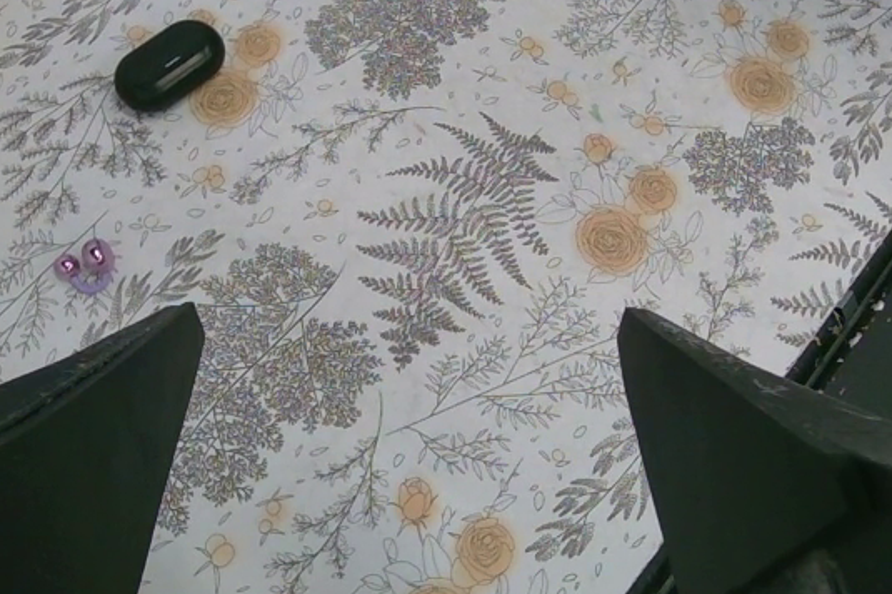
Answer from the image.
Would cropping away the right half of this picture keep the black oval pod at pixel [165, 69] in view?
Yes.

To slide the black oval pod at pixel [165, 69] to the nearest side edge of the photo, which way should it move, left or right?
Left.

